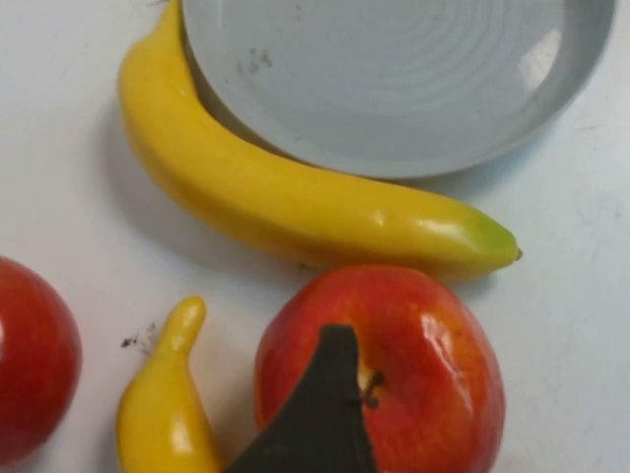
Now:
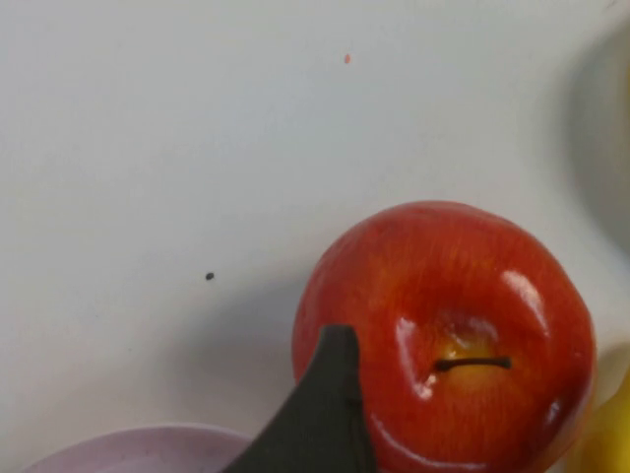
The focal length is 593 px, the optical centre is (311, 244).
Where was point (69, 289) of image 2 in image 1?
out of view
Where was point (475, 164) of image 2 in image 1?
[65, 211]
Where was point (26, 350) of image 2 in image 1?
out of view
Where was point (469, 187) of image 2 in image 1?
[63, 230]
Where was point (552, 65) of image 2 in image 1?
[109, 121]
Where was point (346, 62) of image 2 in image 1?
out of view
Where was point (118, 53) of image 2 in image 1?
out of view
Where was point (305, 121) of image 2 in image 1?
out of view
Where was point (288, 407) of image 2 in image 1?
on the gripper
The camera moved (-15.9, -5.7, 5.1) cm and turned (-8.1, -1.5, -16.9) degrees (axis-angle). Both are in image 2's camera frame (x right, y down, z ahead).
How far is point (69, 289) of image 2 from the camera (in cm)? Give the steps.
Same point in image 1: out of view, so can't triangulate
Estimated depth ~ 23.7 cm
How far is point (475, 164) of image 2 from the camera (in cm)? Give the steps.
Same point in image 1: (65, 211)
Lens distortion: small
Without the rotation = (65, 211) rotated by (8.1, 1.5, 16.9) degrees = (109, 58)
Parallax in x = 109 - 475 = -366 px
Pixels from centre = 109 - 311 = -202 px
Depth = (focal length * move right - pixels from centre * move ahead) / parallax = (593 * (-15.9) - (-202) * 5.1) / (-366) = (-9428.7 - (-1030.2)) / (-366) = -8398.5 / (-366) = 22.9 cm
